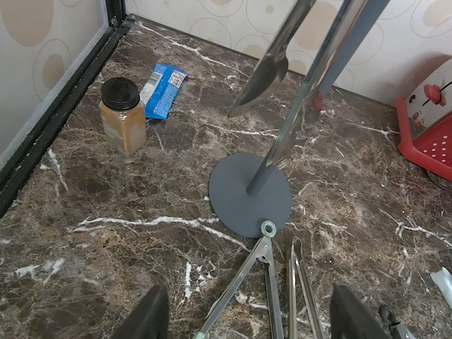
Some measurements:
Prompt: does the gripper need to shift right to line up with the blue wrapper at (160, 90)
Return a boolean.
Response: false

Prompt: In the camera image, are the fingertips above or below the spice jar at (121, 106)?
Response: below

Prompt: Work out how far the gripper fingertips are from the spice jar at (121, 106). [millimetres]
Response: 288 millimetres

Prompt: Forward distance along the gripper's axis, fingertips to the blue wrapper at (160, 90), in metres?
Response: 0.393 metres

